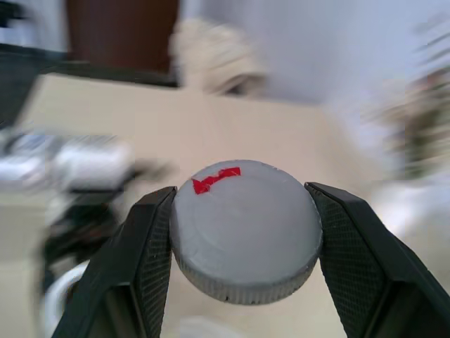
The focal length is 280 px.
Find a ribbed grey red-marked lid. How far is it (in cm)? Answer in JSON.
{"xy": [246, 230], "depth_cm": 8.0}
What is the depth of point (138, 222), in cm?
7.2
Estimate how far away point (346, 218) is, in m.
0.072
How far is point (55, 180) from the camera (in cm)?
23.9
